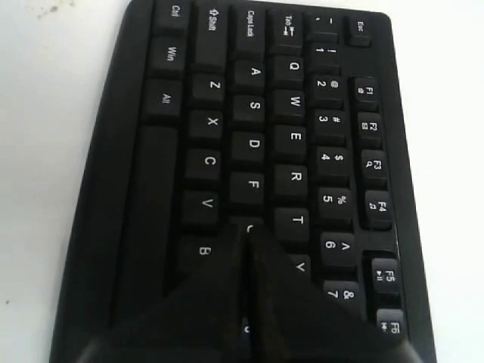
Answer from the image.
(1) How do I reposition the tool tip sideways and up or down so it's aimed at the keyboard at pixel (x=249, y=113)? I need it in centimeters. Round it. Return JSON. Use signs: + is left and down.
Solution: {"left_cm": 0, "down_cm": -4}
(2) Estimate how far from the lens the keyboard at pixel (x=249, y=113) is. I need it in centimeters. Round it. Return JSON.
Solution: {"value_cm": 17}
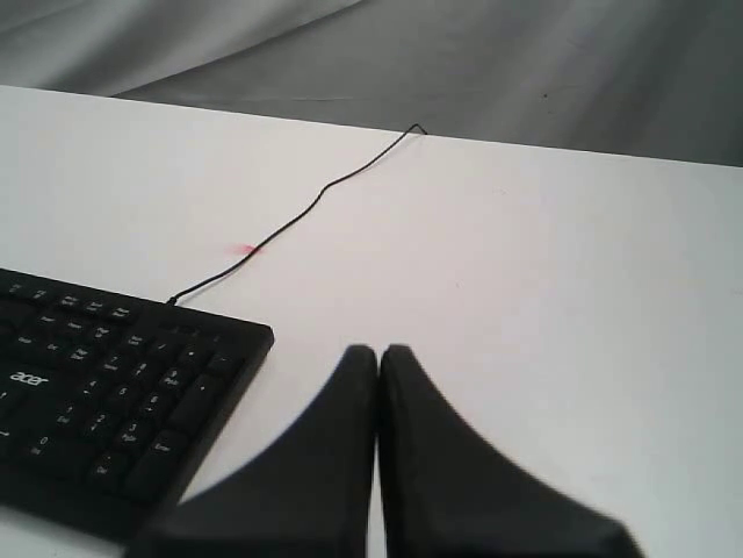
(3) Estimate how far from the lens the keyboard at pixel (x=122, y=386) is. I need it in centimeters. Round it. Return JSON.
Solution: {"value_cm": 32}
